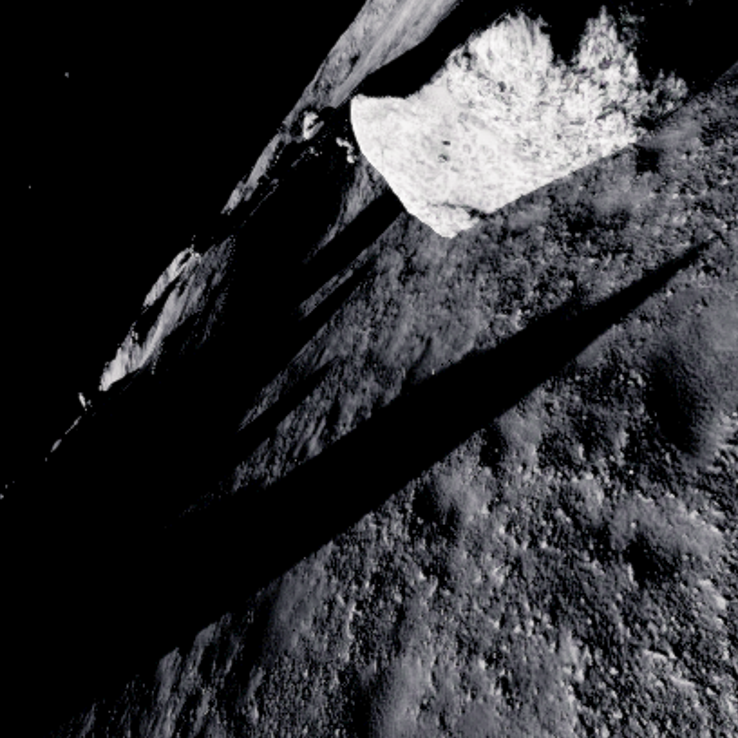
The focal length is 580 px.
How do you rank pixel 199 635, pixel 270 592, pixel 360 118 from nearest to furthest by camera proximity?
1. pixel 270 592
2. pixel 199 635
3. pixel 360 118

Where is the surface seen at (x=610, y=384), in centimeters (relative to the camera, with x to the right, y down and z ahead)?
(229, 16, 535)

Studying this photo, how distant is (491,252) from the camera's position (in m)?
9.02

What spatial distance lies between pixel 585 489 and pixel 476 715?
206cm

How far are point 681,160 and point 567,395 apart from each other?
3201 mm

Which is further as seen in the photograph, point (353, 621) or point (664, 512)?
point (353, 621)

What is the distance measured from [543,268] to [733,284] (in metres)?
2.81

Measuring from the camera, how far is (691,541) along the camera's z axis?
3821 millimetres

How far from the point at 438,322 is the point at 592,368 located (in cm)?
351

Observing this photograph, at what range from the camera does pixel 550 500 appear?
5.05m

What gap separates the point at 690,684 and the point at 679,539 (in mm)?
984

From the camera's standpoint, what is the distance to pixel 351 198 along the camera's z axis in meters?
18.5

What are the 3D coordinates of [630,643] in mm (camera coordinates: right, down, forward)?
(1809, 1896, 3719)

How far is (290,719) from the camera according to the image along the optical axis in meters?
5.94

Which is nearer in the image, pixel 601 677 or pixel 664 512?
pixel 601 677

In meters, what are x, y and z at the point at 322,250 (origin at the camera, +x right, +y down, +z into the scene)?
(-1.30, -3.39, 17.60)

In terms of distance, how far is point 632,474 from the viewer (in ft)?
14.9

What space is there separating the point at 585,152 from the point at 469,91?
1.79 meters

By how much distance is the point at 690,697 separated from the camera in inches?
128

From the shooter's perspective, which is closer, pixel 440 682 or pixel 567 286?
pixel 440 682

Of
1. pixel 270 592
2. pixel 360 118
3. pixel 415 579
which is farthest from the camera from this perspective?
pixel 360 118

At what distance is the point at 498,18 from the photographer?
24.8 feet

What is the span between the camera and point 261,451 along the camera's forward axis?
1127 centimetres
